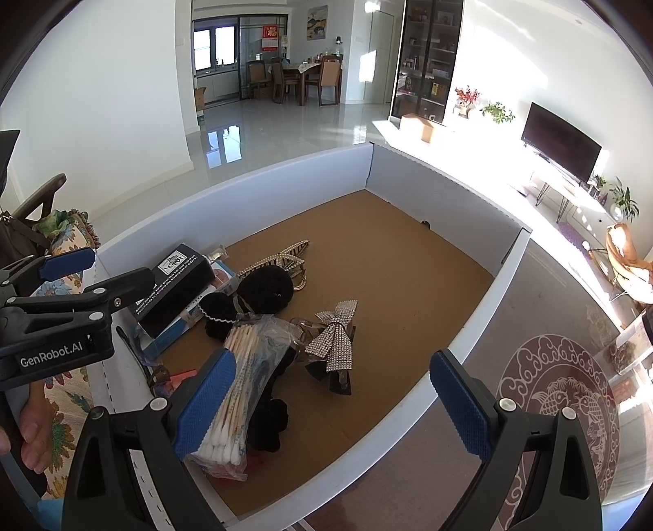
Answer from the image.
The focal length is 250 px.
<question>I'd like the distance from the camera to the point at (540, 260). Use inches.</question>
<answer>The point at (540, 260) sits about 15.1 in away.</answer>
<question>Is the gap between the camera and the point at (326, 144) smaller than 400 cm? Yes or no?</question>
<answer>Yes.</answer>
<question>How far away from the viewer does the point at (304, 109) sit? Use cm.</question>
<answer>Close to 326.6 cm.</answer>
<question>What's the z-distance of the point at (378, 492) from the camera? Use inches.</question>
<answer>6.3 in.</answer>
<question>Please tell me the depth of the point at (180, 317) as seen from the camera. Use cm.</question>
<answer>It's 23.3 cm away.</answer>
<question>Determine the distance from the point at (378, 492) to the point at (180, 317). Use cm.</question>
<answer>Somewhere around 26.1 cm.</answer>
